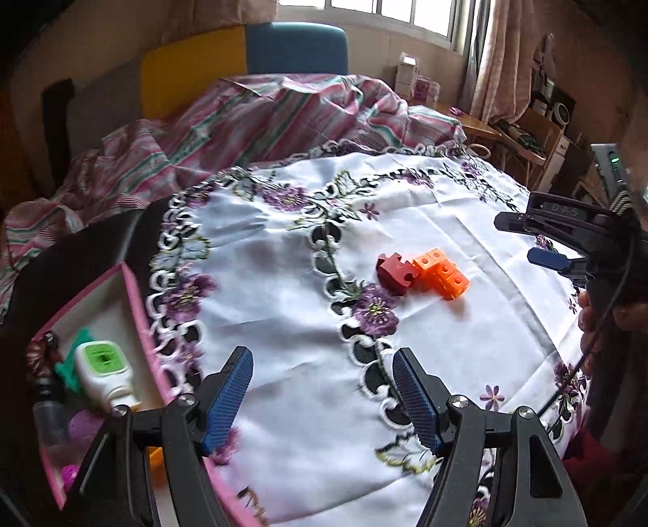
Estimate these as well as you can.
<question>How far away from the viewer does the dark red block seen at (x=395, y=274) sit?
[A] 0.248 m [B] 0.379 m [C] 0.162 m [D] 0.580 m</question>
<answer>[A] 0.248 m</answer>
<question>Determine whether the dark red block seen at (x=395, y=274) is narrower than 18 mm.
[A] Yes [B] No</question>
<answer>[B] No</answer>
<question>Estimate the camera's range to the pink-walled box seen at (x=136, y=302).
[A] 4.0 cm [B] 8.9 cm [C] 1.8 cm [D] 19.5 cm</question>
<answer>[D] 19.5 cm</answer>
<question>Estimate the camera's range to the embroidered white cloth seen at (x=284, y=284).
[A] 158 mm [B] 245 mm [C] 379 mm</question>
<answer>[B] 245 mm</answer>
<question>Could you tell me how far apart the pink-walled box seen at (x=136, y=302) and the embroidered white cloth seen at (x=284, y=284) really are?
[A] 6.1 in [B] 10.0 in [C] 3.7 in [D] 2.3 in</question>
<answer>[A] 6.1 in</answer>
